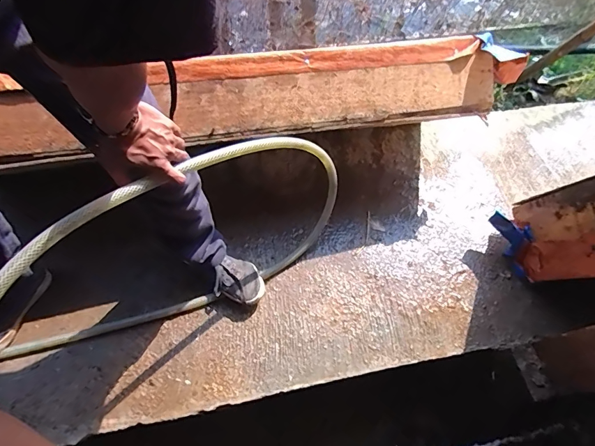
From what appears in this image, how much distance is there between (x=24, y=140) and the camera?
0.761 m

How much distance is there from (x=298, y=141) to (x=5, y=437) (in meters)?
0.623

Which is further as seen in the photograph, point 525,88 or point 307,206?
point 525,88

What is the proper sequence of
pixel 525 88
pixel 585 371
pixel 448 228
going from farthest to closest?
pixel 525 88 → pixel 448 228 → pixel 585 371

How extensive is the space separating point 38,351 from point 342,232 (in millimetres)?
792

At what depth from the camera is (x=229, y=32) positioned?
6.600ft

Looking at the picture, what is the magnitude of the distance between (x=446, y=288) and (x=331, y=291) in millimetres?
299

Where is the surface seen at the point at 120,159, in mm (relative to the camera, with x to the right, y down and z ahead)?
(-253, -90, 559)

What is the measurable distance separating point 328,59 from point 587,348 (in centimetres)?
80.0

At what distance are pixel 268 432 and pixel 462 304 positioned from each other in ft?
1.881

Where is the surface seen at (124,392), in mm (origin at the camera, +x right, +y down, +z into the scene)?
(-392, 384, 885)

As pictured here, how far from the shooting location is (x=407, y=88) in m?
0.887

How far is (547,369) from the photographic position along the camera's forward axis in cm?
88.8

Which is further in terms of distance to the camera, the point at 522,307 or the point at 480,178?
the point at 480,178

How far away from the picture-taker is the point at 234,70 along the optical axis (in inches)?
32.00

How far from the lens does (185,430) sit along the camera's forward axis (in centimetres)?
89.3

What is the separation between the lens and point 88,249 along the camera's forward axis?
101.5 cm

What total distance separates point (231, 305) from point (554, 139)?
1.149 metres

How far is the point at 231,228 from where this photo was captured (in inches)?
42.44

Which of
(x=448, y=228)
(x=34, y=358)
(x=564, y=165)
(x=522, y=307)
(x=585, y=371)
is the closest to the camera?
(x=585, y=371)

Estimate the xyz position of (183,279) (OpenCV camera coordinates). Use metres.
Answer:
(-0.296, 0.145, 1.012)

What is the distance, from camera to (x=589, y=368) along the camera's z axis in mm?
785
